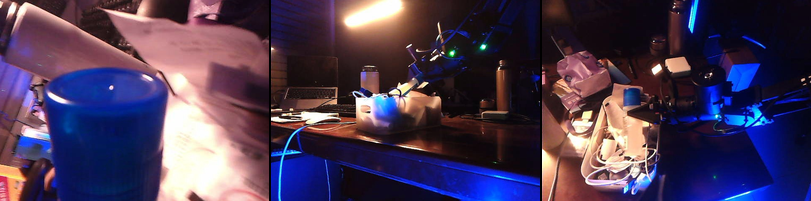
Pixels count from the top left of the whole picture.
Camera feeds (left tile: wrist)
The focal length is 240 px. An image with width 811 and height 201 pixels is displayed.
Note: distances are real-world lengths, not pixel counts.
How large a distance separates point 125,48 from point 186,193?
313 millimetres

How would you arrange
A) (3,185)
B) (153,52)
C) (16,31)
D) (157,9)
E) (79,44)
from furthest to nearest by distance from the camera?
(3,185)
(157,9)
(79,44)
(16,31)
(153,52)

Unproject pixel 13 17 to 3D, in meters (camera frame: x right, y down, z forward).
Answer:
(-0.113, -0.078, 0.229)

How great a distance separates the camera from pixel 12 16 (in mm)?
229

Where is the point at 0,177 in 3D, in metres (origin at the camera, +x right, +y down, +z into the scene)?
(-0.613, 0.355, 1.108)

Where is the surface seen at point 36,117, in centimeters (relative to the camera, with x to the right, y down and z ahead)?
(-48.2, 8.3, 119.7)

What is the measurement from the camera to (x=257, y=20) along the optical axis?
212 millimetres

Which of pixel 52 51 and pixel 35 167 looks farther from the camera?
pixel 35 167

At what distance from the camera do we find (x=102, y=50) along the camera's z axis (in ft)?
0.89

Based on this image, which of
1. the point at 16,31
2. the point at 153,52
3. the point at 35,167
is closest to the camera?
the point at 153,52

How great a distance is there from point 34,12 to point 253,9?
0.20 meters

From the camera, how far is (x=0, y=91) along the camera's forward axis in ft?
4.07

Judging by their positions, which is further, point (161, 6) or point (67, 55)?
point (161, 6)

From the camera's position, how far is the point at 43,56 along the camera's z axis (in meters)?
0.25

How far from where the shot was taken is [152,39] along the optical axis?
105mm

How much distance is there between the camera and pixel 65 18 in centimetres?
84.6

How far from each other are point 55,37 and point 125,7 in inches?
9.32

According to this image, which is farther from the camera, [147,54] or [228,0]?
[228,0]

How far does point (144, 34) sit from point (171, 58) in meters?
0.02

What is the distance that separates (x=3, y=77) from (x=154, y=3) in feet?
3.75

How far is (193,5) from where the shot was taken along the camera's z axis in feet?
1.00

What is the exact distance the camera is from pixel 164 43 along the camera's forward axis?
104mm

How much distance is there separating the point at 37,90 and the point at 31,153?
0.27 meters
